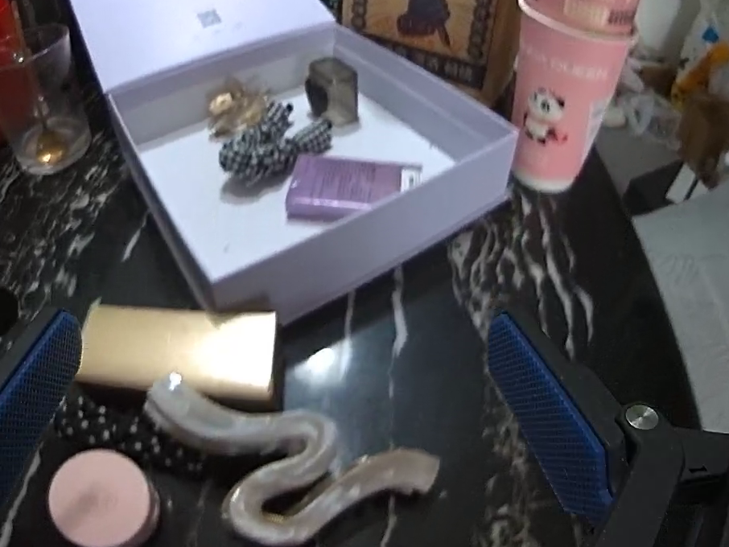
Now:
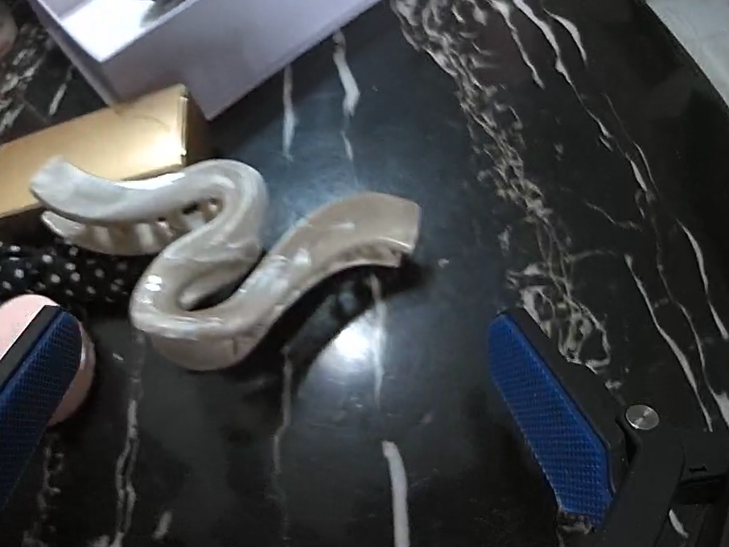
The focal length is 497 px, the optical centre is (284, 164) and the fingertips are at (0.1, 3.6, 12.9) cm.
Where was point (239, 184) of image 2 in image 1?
[321, 434]
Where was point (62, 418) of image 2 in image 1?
out of view
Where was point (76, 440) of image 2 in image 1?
out of view
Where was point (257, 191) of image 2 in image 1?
[332, 440]
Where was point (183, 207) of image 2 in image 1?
[275, 441]
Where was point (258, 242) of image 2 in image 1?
[325, 474]
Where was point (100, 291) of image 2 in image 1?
[177, 465]
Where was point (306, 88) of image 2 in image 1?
[364, 320]
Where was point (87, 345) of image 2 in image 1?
[153, 498]
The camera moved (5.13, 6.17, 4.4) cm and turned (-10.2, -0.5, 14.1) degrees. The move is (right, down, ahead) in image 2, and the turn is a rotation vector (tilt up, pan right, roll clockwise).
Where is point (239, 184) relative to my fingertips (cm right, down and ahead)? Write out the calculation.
Match in image 1: (321, 434)
Lens distortion: too large to triangulate
Estimated depth ≈ 14.7 cm
Right of the camera = (x - centre x) · depth / focal length = (239 - 284) · 14.7 / 497 = -1.3 cm
Down from the camera = (y - centre y) · depth / focal length = (184 - 164) · 14.7 / 497 = 0.6 cm
Offset = (right, down, depth) - fingertips = (-1.3, 0.6, 14.7) - (0.1, 3.6, 12.9) = (-1.4, -3.0, 1.8) cm
Between the fingers? no
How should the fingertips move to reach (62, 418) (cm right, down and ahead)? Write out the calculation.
Match in image 1: out of view, so can't triangulate
Estimated depth ≈ 14.8 cm
Right of the camera ≈ -8.0 cm
Down from the camera ≈ 9.1 cm
Offset = (right, down, depth) - fingertips = (-8.0, 9.1, 14.8) - (0.1, 3.6, 12.9) = (-8.1, 5.5, 1.9) cm
Between the fingers? no
